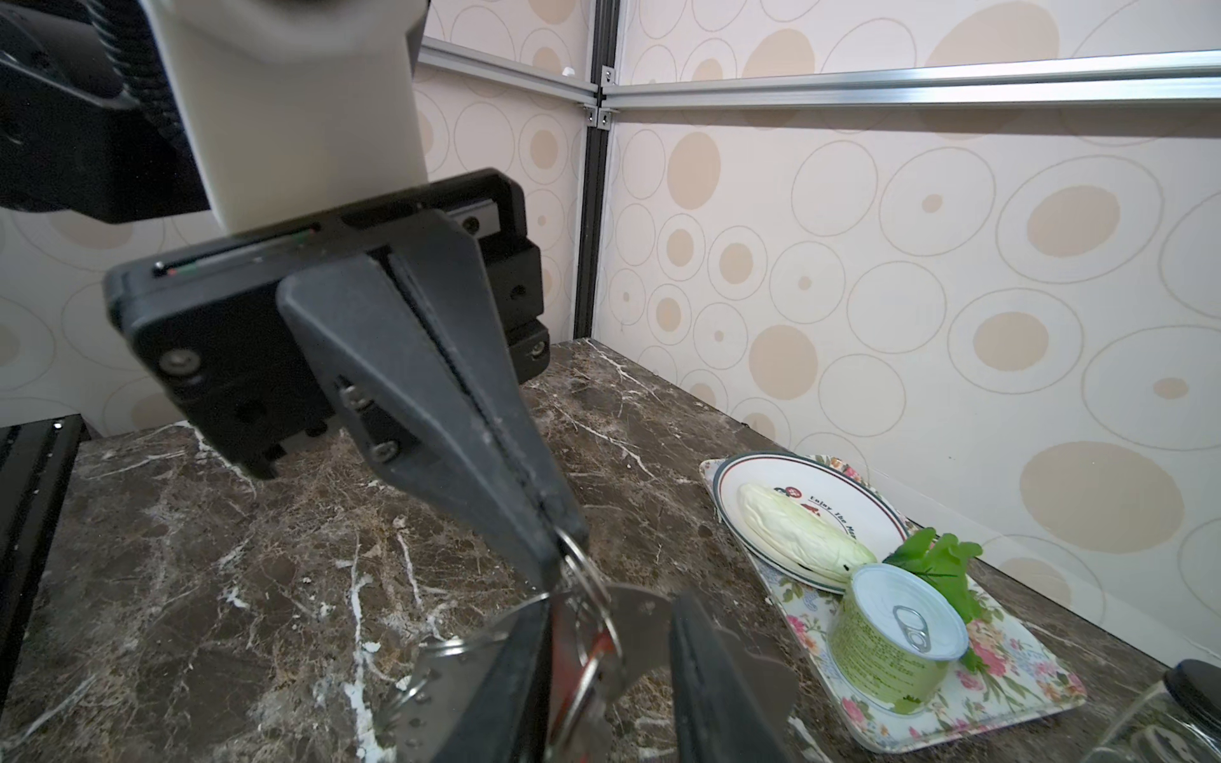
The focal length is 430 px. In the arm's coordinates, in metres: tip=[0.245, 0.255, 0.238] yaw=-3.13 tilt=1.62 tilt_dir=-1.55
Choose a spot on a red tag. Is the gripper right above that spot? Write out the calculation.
Red tag: pixel (598, 644)
Going straight down, the gripper lands at: (604, 621)
Gap right in the image: about -0.002 m
Gap up in the image: about -0.006 m
Image right, in the arm's axes = (cos(yaw), sin(yaw)) = (cos(-3.13), sin(-3.13)) = (-1.000, -0.012)
Image up, in the arm's axes = (-sin(yaw), cos(yaw)) = (0.012, -1.000)
Move = gap right * image right + gap up * image up = -0.002 * (-1.000, -0.012) + (-0.006) * (0.012, -1.000) = (0.002, 0.006) m
Goal = tip + move = (0.245, 0.255) + (0.002, 0.006) = (0.247, 0.261) m
Distance to move = sqrt(0.002^2 + 0.006^2) = 0.006 m
Lined up (within 0.02 m)? 0.006 < 0.02, so yes
